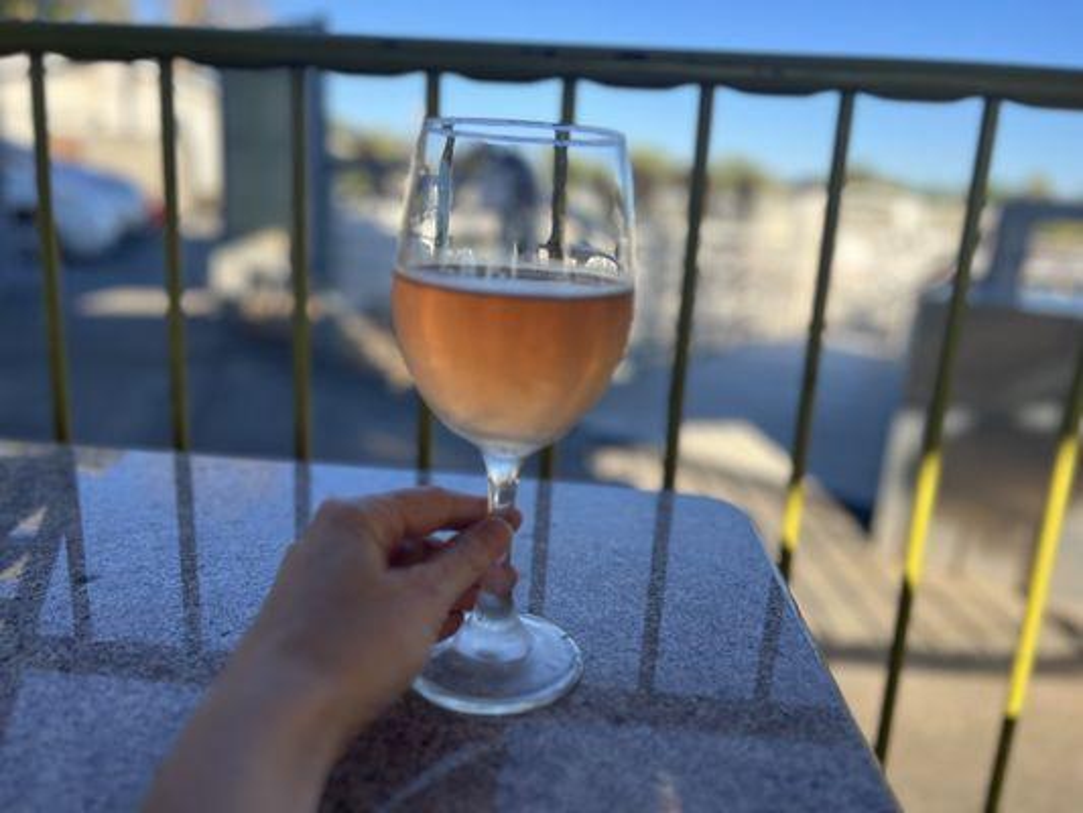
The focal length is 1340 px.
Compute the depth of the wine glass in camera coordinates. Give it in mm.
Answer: The camera is 421 mm from the wine glass.
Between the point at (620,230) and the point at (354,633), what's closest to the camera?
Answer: The point at (354,633) is nearer.
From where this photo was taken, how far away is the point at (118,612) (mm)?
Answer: The point at (118,612) sits about 474 mm away.
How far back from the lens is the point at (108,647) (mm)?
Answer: Maybe 449 mm.
